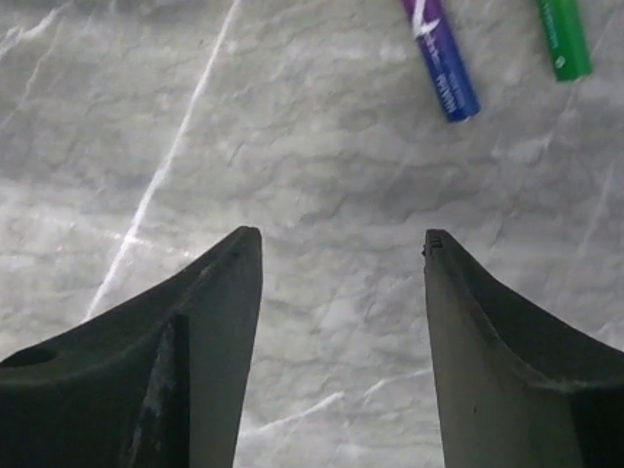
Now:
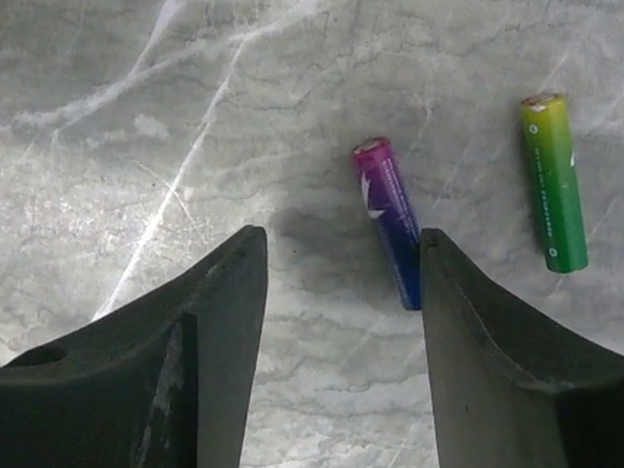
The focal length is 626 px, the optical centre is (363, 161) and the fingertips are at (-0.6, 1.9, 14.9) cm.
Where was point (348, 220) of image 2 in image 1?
[375, 59]
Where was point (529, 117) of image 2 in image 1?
out of view
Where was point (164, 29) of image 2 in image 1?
out of view
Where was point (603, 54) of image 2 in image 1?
out of view
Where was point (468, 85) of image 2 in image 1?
out of view
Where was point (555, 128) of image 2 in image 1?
out of view
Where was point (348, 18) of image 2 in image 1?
out of view
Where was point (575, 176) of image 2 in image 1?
out of view
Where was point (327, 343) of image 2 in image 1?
[365, 178]
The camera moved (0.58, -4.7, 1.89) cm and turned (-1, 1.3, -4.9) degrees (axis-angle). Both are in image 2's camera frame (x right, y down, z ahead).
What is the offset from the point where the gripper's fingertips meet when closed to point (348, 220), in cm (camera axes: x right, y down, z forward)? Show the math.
Match in image 1: (375, 59)
Lens distortion: small
Corrected for the turn = (375, 59) rotated by (1, -1.3, 4.9) degrees = (370, 49)
Disparity in y = 49 - 220 = -171 px
Pixels from centre = 49 - 161 = -112 px
Depth = (focal length * move down - pixels from centre * move ahead) / disparity = (626 * (-4.7) - (-112) * 1.89) / (-171) = (-2942.2 - (-211.68)) / (-171) = -2730.52 / (-171) = 16.0 cm
Right of the camera = (x - centre x) * depth / focal length = (348 - 363) * 16.0 / 626 = -0.4 cm
Down from the camera = (y - centre y) * depth / focal length = (220 - 161) * 16.0 / 626 = 1.5 cm
Offset = (right, down, depth) - fingertips = (-0.4, 1.5, 16.0) - (-0.6, 1.9, 14.9) = (0.2, -0.4, 1.1) cm
Would closing now pinch that exact spot? maybe
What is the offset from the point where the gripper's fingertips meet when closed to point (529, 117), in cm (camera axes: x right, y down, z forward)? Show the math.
Match in image 1: out of view, so can't triangulate
Depth ~ 14.4 cm
Right of the camera = (x - centre x) * depth / focal length = (529 - 363) * 14.4 / 626 = 3.8 cm
Down from the camera = (y - centre y) * depth / focal length = (117 - 161) * 14.4 / 626 = -1.0 cm
Offset = (right, down, depth) - fingertips = (3.8, -1.0, 14.4) - (-0.6, 1.9, 14.9) = (4.4, -2.9, -0.5) cm
Would closing now pinch that exact spot? no
